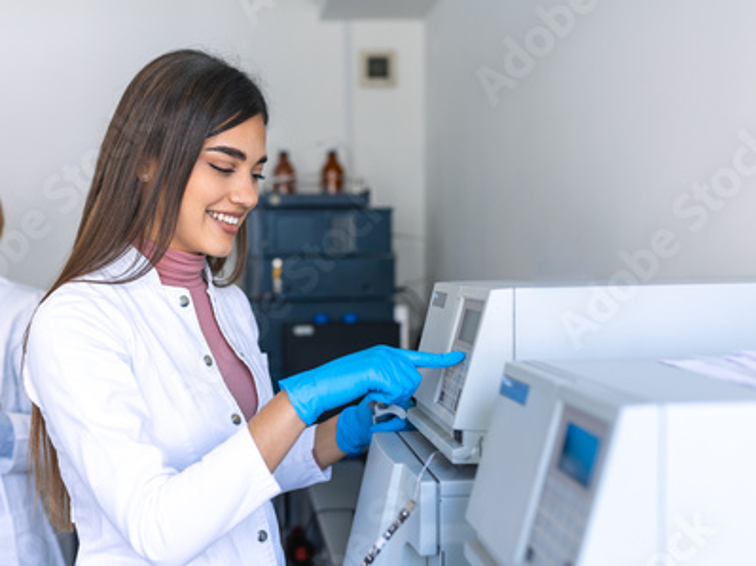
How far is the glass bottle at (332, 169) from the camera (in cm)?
297.9
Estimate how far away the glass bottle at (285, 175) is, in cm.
301.2
